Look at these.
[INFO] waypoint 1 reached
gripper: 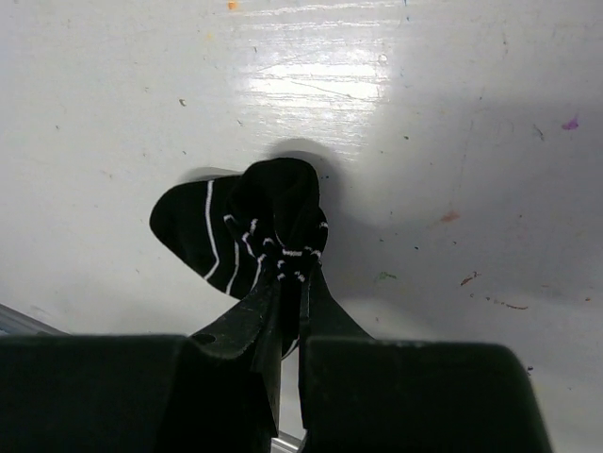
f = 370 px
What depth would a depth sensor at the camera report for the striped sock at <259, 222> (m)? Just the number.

0.136

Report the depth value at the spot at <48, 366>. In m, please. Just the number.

0.032

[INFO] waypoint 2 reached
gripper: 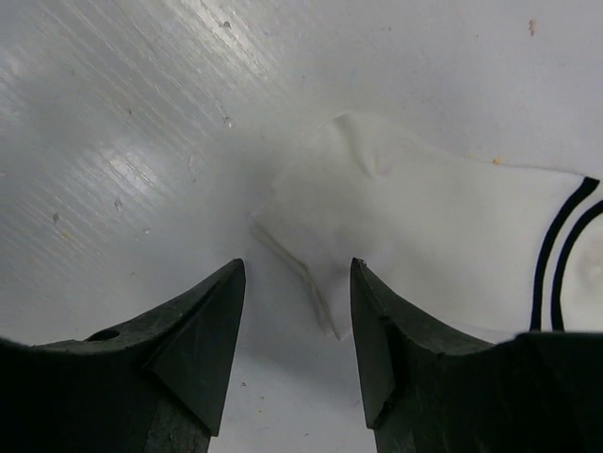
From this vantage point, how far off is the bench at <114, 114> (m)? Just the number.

0.137

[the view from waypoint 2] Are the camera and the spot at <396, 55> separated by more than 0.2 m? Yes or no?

No

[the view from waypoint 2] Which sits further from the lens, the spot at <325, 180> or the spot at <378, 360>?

spot at <325, 180>

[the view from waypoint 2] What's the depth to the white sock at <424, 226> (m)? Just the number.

0.168

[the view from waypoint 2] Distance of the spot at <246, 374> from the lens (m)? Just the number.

0.173

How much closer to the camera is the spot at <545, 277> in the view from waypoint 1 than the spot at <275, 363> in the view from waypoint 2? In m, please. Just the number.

0.055

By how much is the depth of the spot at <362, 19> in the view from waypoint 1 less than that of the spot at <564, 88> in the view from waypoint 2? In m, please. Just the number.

0.066

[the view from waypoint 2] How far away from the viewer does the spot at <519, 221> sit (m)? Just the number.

0.175

